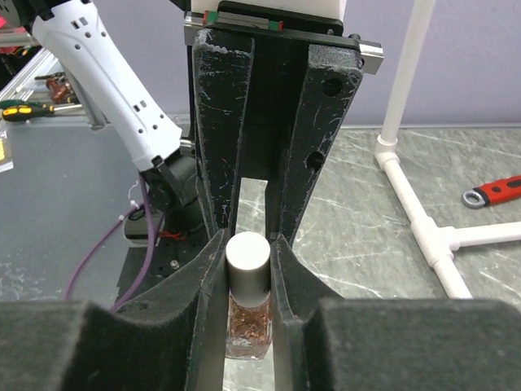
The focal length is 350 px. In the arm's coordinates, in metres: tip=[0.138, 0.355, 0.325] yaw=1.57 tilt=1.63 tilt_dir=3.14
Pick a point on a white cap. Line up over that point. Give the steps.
White cap: pixel (248, 248)
Spot straight below the gripper: below the image
Offset right in the image ≈ 0.001 m
Offset up in the image ≈ -0.018 m, after correcting for the viewing angle (in raw pixels, the point is above the landing spot)
Image right, in the arm's axes = (cos(yaw), sin(yaw)) = (cos(1.57), sin(1.57)) = (0.001, 1.000)
Image up, in the arm's axes = (-sin(yaw), cos(yaw)) = (-1.000, 0.001)
Move = offset right · image right + offset up · image up = 0.001 · (0.001, 1.000) + (-0.018) · (-1.000, 0.001) = (0.018, 0.001) m
New position = tip + move = (0.138, 0.355) + (0.018, 0.001) = (0.156, 0.356) m
Distance to move = √(0.018² + 0.001²) = 0.018 m
Lined up before the move (within 0.02 m)? 0.018 < 0.02, so yes
